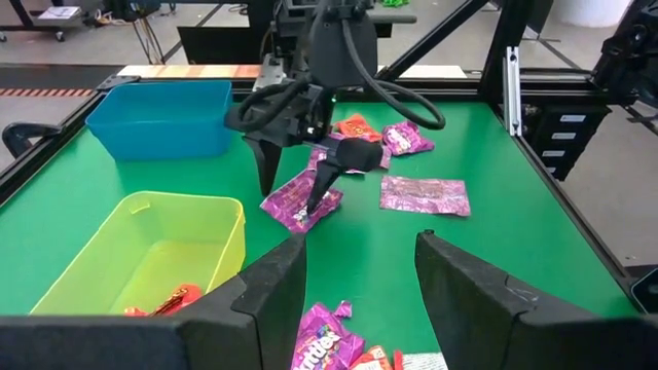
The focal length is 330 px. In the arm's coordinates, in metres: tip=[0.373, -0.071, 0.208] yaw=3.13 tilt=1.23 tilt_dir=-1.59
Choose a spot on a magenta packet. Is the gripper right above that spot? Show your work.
Magenta packet: at (409, 194)
Where the gripper would land: below the picture
Error right in the picture ≈ 0.095 m
Error up in the picture ≈ 0.257 m
Picture right, in the arm's axes = (cos(yaw), sin(yaw)) = (cos(3.13), sin(3.13)) = (-1.000, 0.012)
Picture up, in the arm's axes = (-sin(yaw), cos(yaw)) = (-0.012, -1.000)
Move = error right × picture right + error up × picture up = 0.095 × (-1.000, 0.012) + 0.257 × (-0.012, -1.000) = (-0.098, -0.256) m
Target = tip + move = (0.373, -0.071) + (-0.098, -0.256) = (0.275, -0.327) m
Distance to move = √((-0.098)² + (-0.256)²) = 0.274 m
Lined up (within 0.02 m)? 0.274 ≥ 0.02, so no
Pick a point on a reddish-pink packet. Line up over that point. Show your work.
Reddish-pink packet: at (284, 204)
Where the gripper would land: below the picture
Error right in the picture ≈ -0.066 m
Error up in the picture ≈ 0.235 m
Picture right, in the arm's axes = (cos(yaw), sin(yaw)) = (cos(3.13), sin(3.13)) = (-1.000, 0.012)
Picture up, in the arm's axes = (-sin(yaw), cos(yaw)) = (-0.012, -1.000)
Move = error right × picture right + error up × picture up = -0.066 × (-1.000, 0.012) + 0.235 × (-0.012, -1.000) = (0.063, -0.236) m
Target = tip + move = (0.373, -0.071) + (0.063, -0.236) = (0.436, -0.307) m
Distance to move = √(0.063² + (-0.236)²) = 0.244 m
Lined up already (within 0.02 m)? 0.244 ≥ 0.02, so no
